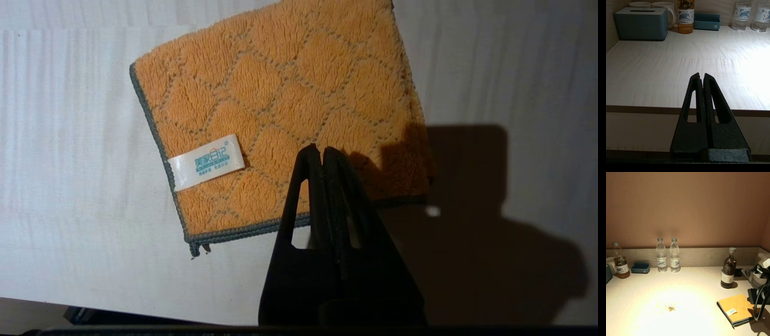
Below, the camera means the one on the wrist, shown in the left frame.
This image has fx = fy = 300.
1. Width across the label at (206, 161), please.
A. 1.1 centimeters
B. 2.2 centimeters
B
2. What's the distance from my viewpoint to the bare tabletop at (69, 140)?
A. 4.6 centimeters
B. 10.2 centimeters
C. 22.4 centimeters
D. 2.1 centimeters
C
